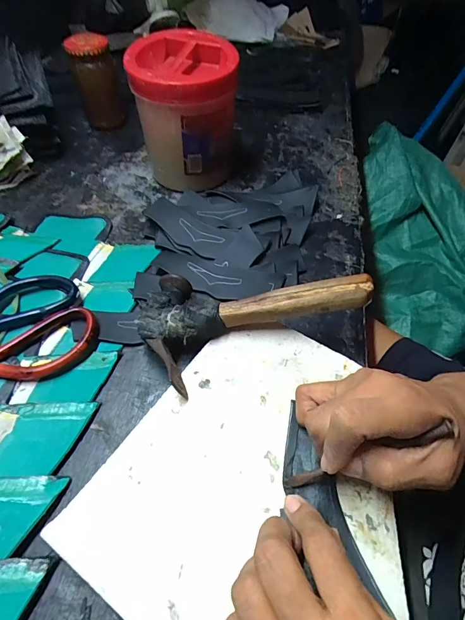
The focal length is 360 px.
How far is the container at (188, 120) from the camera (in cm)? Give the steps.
Endpoints: (181, 28), (181, 191)
Physical size ≈ 19.3 cm
Size in the image = 191 - 28 = 163 px
Distance = focal length · physical size / size in the image = 360 · 19.3 / 163 = 42.6 cm
